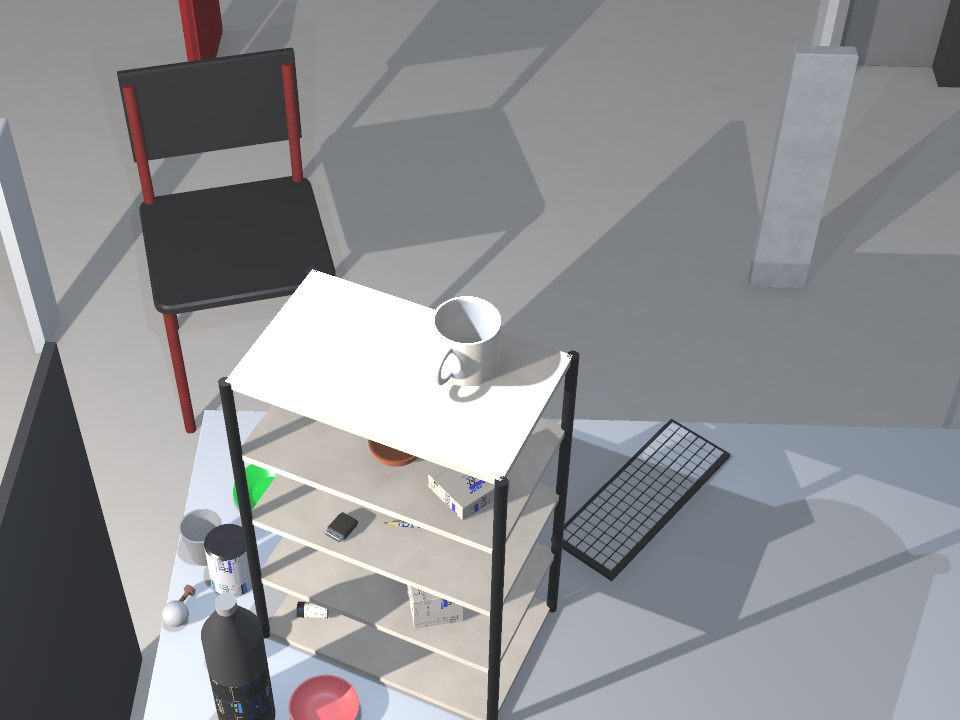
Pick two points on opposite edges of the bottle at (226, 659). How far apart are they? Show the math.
Actual size ~ 8.5 cm
Edges: (206, 663), (265, 653)
Size in pixels = sqrt((265 - 206)**2 + (663 - 653)**2) = 60 px
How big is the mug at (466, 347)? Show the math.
Actual size ~ 12.1 cm
Edges: (466, 296), (466, 385)
Size in pixels = 385 - 296 = 89 px
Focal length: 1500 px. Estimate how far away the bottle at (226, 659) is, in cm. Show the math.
Depth = focal length * actual size / size in pixels = 1500 * 8.5 / 60 = 212.5 cm
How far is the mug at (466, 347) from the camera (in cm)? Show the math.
Depth = focal length * actual size / size in pixels = 1500 * 12.1 / 89 = 203.9 cm
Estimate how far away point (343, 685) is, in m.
2.357
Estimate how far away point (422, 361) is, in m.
2.032
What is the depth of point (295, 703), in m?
2.336
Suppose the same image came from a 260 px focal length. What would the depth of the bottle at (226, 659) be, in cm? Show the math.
Depth = focal length * actual size / size in pixels = 260 * 8.5 / 60 = 36.8 cm
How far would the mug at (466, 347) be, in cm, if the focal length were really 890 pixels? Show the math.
Depth = focal length * actual size / size in pixels = 890 * 12.1 / 89 = 121.0 cm
